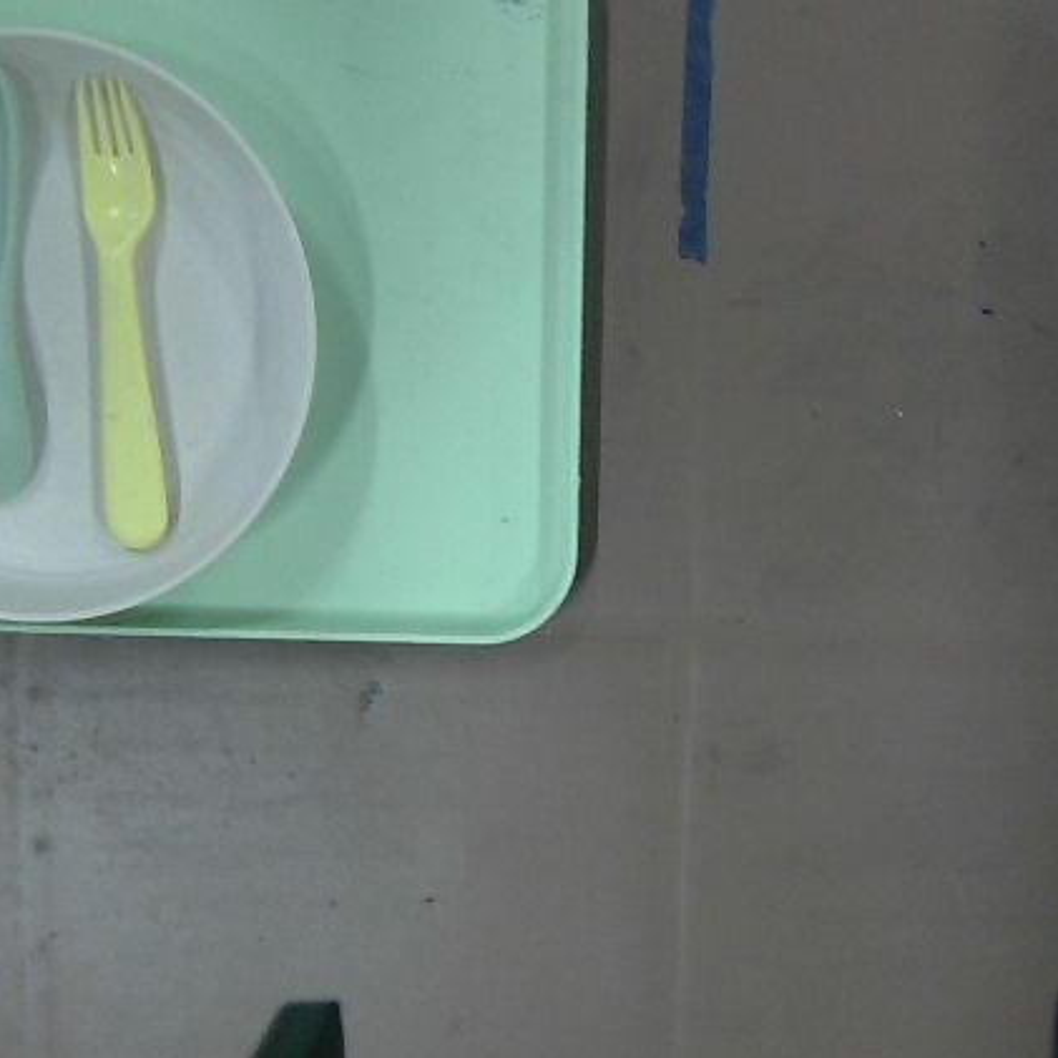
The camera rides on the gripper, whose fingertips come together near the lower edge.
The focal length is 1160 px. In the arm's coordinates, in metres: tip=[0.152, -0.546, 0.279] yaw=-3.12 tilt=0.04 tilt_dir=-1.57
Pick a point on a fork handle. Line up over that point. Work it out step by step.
Fork handle: at (129, 420)
Spot straight below the gripper: (641, 716)
Gap right in the picture ≈ -0.183 m
Gap up in the picture ≈ 0.114 m
Picture right, in the arm's axes = (cos(yaw), sin(yaw)) = (cos(-3.12), sin(-3.12)) = (-1.000, -0.022)
Picture up, in the arm's axes = (-sin(yaw), cos(yaw)) = (0.022, -1.000)
Move = gap right · picture right + gap up · picture up = -0.183 · (-1.000, -0.022) + 0.114 · (0.022, -1.000) = (0.186, -0.110) m
Target = tip + move = (0.152, -0.546) + (0.186, -0.110) = (0.338, -0.656) m
Length of the move = √(0.186² + (-0.110)²) = 0.216 m
Lined up to begin with (within 0.02 m)? 0.216 ≥ 0.02, so no
